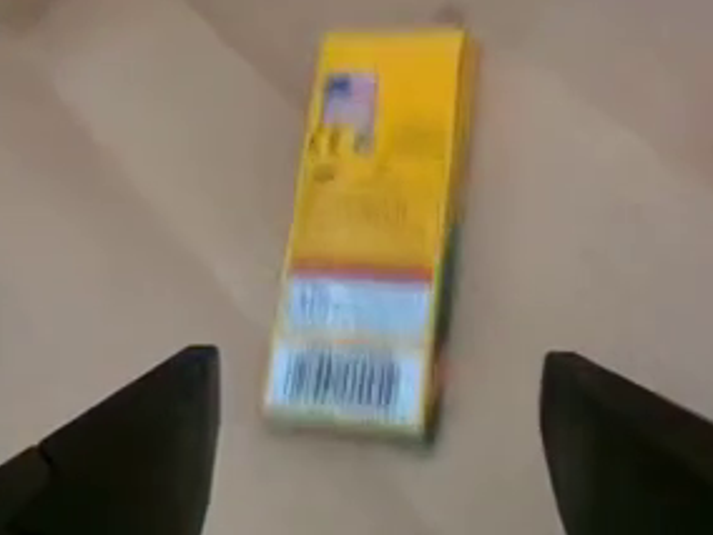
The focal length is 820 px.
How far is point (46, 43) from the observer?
0.837 feet

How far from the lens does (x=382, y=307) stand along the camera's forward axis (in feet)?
0.612

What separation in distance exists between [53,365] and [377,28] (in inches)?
4.98

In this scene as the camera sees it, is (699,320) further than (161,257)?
No

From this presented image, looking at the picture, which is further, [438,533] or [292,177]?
[292,177]

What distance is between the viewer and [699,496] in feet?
0.238

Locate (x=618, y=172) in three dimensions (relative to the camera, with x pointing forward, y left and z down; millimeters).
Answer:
(191, -60, -22)

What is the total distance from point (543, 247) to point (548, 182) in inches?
0.65

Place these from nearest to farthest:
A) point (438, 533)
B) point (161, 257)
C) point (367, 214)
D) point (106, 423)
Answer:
point (106, 423) → point (438, 533) → point (367, 214) → point (161, 257)

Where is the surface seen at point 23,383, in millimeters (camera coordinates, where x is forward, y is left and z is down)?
(214, 90, 31)

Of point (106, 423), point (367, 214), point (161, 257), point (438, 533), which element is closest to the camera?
point (106, 423)

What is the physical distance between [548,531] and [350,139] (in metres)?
0.100

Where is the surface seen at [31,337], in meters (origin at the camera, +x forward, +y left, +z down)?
(0.218, 0.090, 0.019)

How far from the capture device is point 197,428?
9.1 cm

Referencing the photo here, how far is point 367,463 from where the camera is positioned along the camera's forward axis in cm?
18.3

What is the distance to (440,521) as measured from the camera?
0.175 meters

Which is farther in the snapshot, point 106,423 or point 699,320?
point 699,320

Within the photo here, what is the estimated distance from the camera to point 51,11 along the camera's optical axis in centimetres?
26.0

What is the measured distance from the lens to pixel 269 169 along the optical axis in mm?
216

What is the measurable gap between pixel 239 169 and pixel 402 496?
9.5 cm

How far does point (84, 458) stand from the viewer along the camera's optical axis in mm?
71

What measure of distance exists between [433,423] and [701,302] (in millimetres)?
62

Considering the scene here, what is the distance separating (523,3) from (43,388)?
162mm
